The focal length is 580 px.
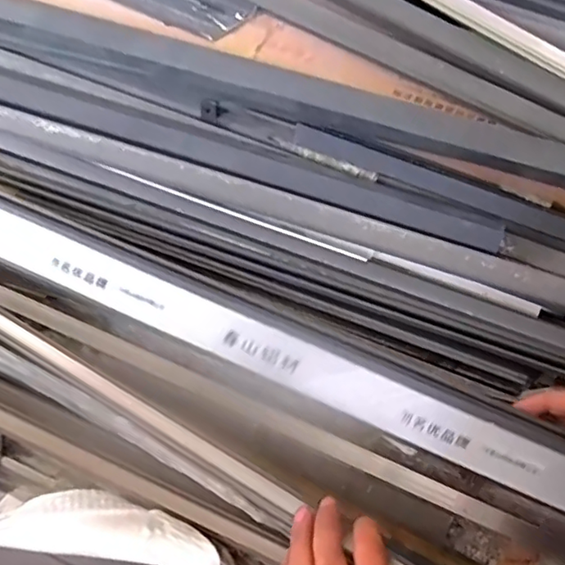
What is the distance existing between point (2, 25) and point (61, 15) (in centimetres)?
7.8

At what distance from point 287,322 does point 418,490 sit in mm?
197

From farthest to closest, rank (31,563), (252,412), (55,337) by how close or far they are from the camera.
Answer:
(55,337) → (252,412) → (31,563)

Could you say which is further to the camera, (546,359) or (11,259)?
(11,259)

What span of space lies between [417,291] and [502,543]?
0.822ft

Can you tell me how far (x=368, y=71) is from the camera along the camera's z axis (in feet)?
2.02

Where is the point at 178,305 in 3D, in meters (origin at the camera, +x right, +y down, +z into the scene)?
(-0.087, 0.022, 0.528)

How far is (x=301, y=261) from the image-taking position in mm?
572

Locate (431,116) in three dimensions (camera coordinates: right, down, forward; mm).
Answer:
(136, -147, 520)

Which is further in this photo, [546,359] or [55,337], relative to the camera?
[55,337]

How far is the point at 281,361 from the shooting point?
49.6 cm

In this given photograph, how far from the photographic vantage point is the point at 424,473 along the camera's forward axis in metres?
0.52

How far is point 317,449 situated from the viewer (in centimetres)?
54.1

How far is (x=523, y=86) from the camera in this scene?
0.56m

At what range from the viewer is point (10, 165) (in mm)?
653

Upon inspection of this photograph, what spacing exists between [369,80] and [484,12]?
13.3 centimetres

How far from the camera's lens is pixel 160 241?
59.9 cm

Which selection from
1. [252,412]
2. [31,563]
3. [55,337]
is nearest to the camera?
[31,563]

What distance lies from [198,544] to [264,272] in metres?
0.25

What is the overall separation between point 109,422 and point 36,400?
8.6cm

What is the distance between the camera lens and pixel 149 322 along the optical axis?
0.53 meters

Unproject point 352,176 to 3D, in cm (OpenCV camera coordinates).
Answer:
(7.4, -10.5, 59.3)
